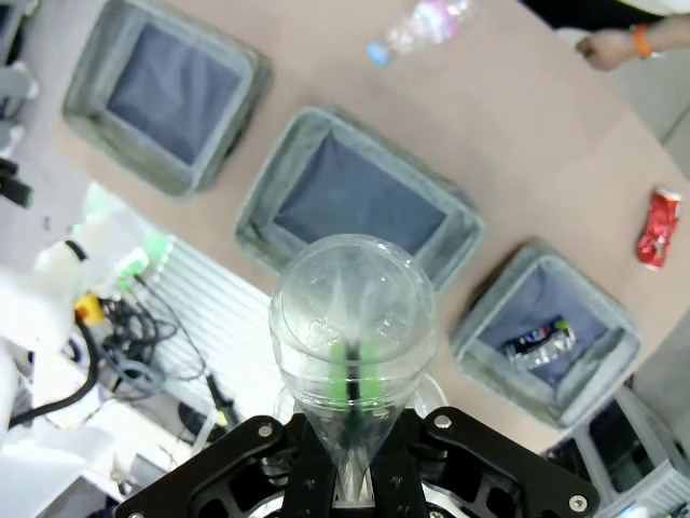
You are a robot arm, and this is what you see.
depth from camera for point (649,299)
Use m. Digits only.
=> 0.564
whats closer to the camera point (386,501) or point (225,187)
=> point (386,501)
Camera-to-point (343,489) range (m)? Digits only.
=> 0.085
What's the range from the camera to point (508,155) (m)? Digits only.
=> 0.515
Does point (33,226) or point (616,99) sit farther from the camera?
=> point (33,226)
